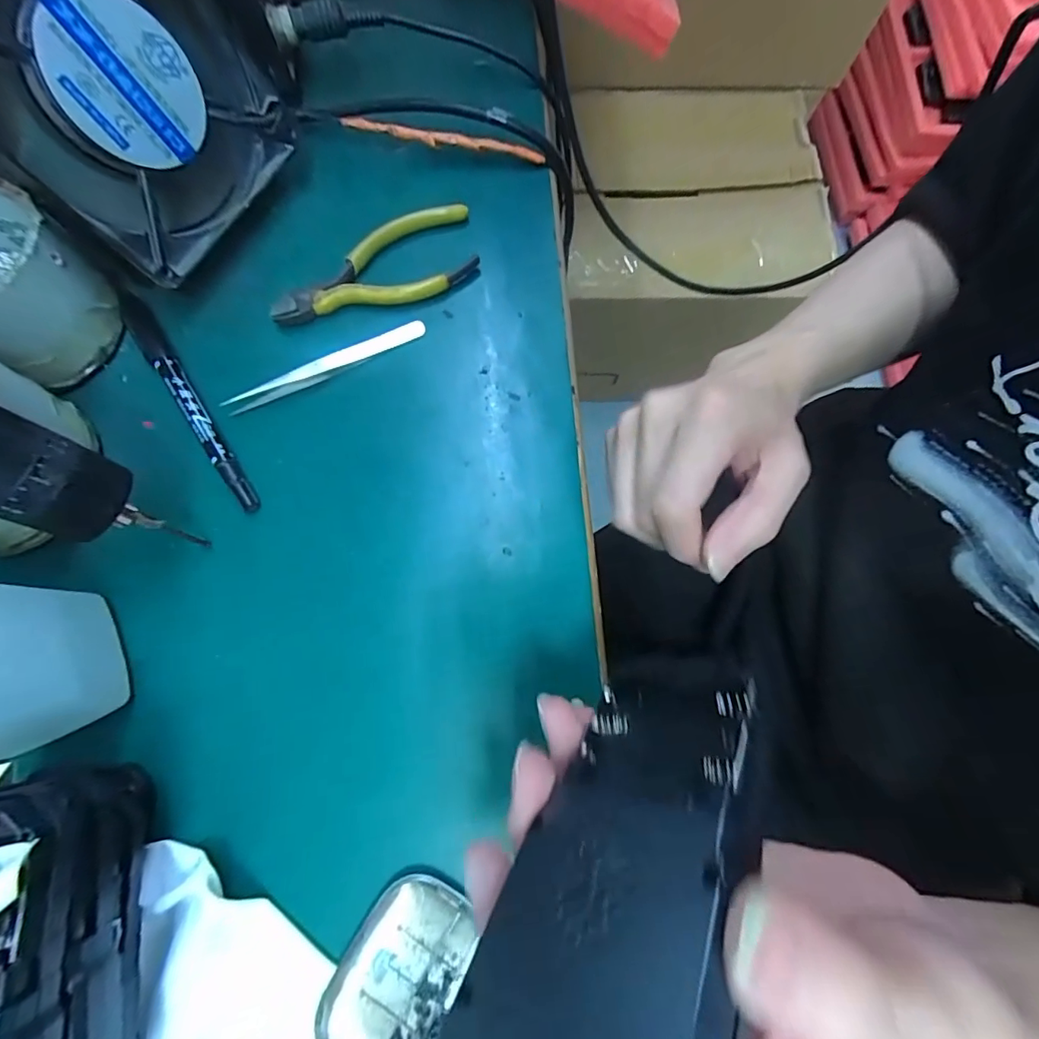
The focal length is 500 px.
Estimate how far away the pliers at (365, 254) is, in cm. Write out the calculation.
Opposite edges: (271, 315), (477, 257)
Real size across the line of sight ≈ 11.6 cm
Apparent size = sqrt((477 - 271)^2 + (315 - 257)^2) = 214 px
Distance = focal length * real size / apparent size = 500 * 11.6 / 214 = 27.1 cm
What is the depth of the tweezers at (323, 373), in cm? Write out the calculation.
Opposite edges: (230, 410), (424, 323)
Real size across the line of sight ≈ 10.8 cm
Apparent size = sqrt((424 - 230)^2 + (410 - 323)^2) = 213 px
Distance = focal length * real size / apparent size = 500 * 10.8 / 213 = 25.4 cm
